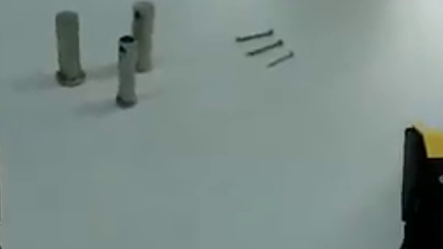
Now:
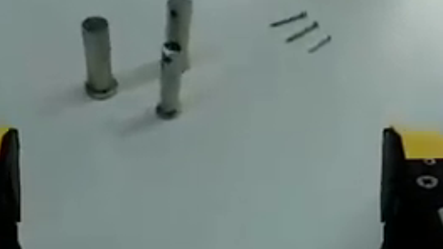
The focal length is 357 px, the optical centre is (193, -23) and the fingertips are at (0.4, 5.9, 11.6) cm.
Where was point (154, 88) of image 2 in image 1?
[115, 80]
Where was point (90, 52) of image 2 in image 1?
[61, 44]
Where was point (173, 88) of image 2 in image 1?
[130, 80]
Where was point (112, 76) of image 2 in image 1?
[80, 67]
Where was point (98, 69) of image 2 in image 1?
[68, 60]
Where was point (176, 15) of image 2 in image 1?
[140, 17]
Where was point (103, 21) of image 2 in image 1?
[74, 15]
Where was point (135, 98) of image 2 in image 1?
[101, 88]
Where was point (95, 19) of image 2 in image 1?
[67, 13]
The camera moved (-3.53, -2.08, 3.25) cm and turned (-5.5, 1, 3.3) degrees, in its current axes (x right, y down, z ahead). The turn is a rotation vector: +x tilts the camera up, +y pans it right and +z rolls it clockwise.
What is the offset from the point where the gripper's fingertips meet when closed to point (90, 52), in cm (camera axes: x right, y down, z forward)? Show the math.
Match in image 1: (61, 44)
Lens distortion: noticeable, but triangulation still works here
Without the rotation = (61, 44) rotated by (5.5, -1, -3.3) degrees = (59, 17)
Parallax in y = 17 − 52 = -35 px
Pixels from centre = 17 − (-23) = 40 px
Depth = (focal length × move down − pixels from centre × move ahead) / parallax = (357 × (-2.08) − 40 × 3.25) / (-35) = (-742.56 − 130) / (-35) = -872.56 / (-35) = 24.9 cm
Right of the camera ≈ -7.6 cm
Down from the camera ≈ 5.5 cm
Offset = (right, down, depth) − fingertips = (-7.6, 5.5, 24.9) − (0.4, 5.9, 11.6) = (-8.0, -0.4, 13.3) cm
If I closed now, would that point be between the fingertips? no
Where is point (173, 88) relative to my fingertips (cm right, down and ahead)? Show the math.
Match in image 1: (130, 80)
Lens distortion: small
Without the rotation = (130, 80) rotated by (5.5, -1, -3.3) degrees = (130, 48)
Parallax in x = 130 − 173 = -43 px
Pixels from centre = 130 − 193 = -63 px
Depth = (focal length × move right − pixels from centre × move ahead) / parallax = (357 × (-3.53) − (-63) × 3.25) / (-43) = (-1260.21 − (-204.75)) / (-43) = -1055.46 / (-43) = 24.5 cm
Right of the camera ≈ -1.4 cm
Down from the camera ≈ 7.8 cm
Offset = (right, down, depth) − fingertips = (-1.4, 7.8, 24.5) − (0.4, 5.9, 11.6) = (-1.8, 1.9, 12.9) cm
If I closed now, would that point be between the fingertips? no
